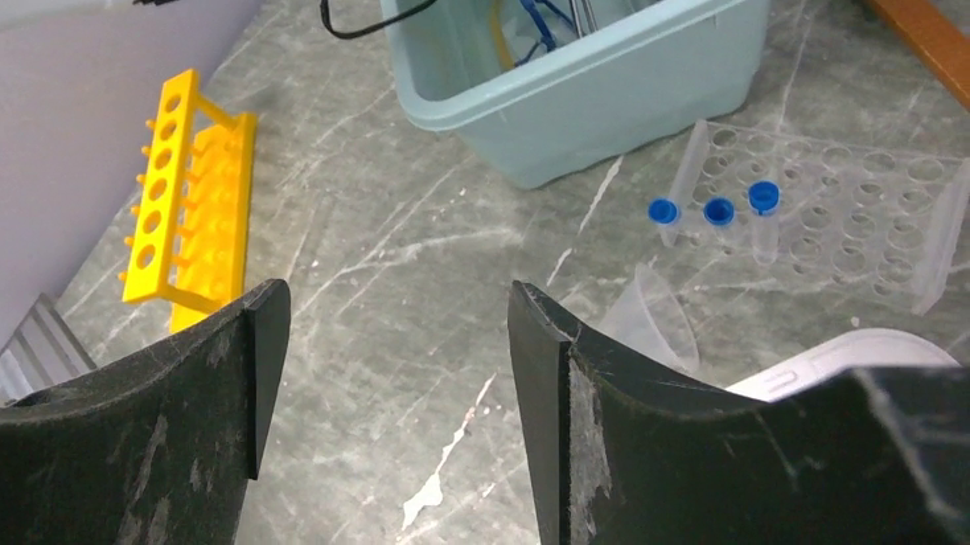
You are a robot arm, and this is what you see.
* **sideways move to the yellow holed test-tube rack seen at (x=209, y=281):** 19.1cm left
* **the yellow holed test-tube rack seen at (x=209, y=281) approach depth from the gripper tips:** 22.0cm
